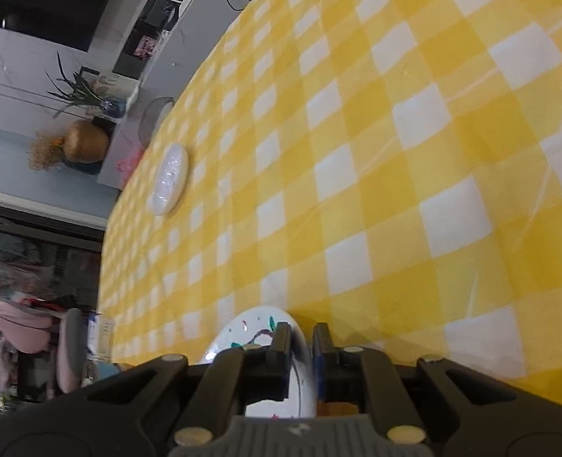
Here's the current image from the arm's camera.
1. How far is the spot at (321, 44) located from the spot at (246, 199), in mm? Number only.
129
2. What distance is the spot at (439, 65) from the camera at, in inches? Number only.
6.0
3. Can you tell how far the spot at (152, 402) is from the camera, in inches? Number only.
2.5
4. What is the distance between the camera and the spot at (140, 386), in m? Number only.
0.071
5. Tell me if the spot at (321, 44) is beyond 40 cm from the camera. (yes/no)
No
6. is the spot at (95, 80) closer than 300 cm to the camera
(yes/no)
Yes
